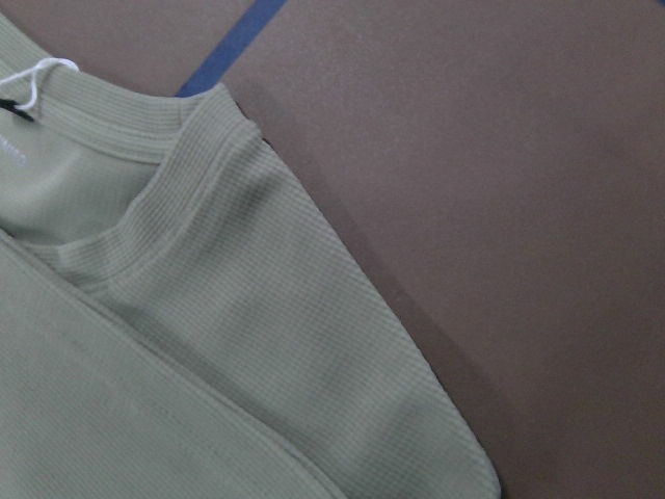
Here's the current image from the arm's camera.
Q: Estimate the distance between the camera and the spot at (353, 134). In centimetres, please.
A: Its depth is about 17.2 cm.
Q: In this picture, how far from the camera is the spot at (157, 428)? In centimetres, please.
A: Roughly 17.3 cm from the viewpoint.
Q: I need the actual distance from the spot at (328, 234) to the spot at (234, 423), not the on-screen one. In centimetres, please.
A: About 7.3 cm apart.
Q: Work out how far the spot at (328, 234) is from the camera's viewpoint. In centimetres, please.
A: Roughly 16.5 cm.
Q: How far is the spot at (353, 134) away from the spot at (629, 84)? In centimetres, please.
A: Best guess: 9.0 cm.
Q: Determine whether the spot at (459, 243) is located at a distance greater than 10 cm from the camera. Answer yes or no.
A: yes
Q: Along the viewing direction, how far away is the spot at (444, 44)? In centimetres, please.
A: I'd estimate 16.6 cm.
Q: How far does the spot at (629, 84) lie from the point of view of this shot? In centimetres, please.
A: Approximately 15.2 cm.
